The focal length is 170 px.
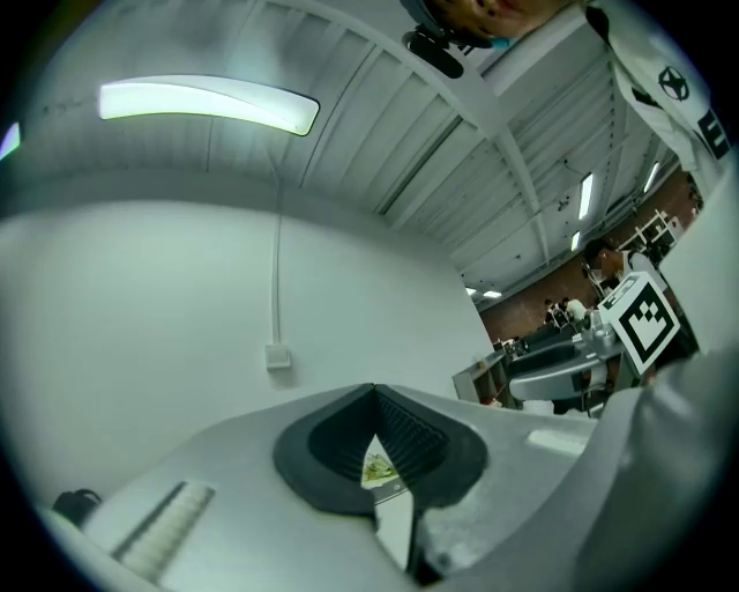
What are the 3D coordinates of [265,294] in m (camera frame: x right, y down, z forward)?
(-0.452, -0.014, 0.674)

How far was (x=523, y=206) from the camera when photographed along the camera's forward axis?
72.28 inches

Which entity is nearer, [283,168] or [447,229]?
[283,168]

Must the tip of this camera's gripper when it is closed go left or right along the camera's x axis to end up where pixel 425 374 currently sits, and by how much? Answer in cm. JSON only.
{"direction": "right", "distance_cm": 30.3}

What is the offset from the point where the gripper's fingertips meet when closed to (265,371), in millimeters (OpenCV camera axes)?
(-388, 211, 429)

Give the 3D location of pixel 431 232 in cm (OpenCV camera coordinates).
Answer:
(74.6, -81.1, 205.2)

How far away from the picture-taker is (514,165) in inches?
44.63

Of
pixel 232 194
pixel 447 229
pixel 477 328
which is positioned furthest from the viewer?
pixel 447 229

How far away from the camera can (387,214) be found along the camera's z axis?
5.226 feet

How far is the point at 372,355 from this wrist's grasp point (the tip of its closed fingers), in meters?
0.74

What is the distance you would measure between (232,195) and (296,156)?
0.50 meters

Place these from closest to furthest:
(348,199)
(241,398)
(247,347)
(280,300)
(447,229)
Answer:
(241,398)
(247,347)
(280,300)
(348,199)
(447,229)

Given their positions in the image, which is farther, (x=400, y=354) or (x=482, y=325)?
(x=482, y=325)

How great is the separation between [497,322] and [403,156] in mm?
6177

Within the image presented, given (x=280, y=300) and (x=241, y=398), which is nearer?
(x=241, y=398)

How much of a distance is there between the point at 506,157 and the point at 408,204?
1113 millimetres

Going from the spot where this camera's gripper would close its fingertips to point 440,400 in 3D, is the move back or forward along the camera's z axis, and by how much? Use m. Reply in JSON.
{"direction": "back", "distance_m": 0.031}

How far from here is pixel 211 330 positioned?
19.46 inches

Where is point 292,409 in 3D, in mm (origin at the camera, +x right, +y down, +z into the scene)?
(-36, 51, 68)

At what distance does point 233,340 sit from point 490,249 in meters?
3.52

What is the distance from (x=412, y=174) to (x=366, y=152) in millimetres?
447

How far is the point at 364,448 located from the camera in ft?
0.28

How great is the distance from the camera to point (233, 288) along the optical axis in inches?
23.90

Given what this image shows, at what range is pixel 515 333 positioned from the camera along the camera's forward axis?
15.756 ft

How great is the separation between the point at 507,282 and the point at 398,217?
5152 millimetres

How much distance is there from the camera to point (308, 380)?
1.995 feet

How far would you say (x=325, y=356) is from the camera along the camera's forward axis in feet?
2.27
